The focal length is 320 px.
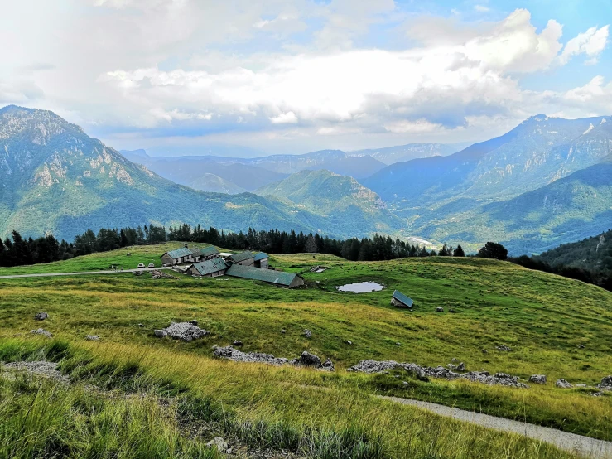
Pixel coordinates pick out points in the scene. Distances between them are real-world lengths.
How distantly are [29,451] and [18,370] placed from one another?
4.97 metres

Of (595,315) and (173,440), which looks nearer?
(173,440)

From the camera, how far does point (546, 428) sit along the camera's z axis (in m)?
11.7

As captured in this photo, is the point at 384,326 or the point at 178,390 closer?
the point at 178,390

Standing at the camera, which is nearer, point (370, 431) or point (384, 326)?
point (370, 431)

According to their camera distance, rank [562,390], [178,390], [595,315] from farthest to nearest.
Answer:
[595,315] > [562,390] > [178,390]

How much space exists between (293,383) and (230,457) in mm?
7405

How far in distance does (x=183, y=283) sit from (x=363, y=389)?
54319mm

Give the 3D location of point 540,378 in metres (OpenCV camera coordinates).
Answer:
(16.86, 10.70, 23.38)

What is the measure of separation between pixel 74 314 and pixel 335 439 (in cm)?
2918

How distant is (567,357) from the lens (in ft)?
110

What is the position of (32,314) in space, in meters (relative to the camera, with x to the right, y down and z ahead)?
(-22.00, 6.83, 26.16)

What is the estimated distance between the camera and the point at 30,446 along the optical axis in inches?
168

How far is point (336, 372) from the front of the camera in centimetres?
1681

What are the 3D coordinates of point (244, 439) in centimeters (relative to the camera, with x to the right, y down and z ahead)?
(-113, 385, 596)

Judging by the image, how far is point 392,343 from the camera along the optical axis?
30438mm

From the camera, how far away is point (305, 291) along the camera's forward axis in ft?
208

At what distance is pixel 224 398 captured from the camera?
25.4 ft

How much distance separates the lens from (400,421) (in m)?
7.98

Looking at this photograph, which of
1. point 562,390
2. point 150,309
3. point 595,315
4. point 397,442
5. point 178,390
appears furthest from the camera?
point 595,315

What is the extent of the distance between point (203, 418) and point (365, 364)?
17.8m

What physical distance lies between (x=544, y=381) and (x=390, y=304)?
3086 centimetres

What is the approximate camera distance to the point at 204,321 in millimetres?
27344
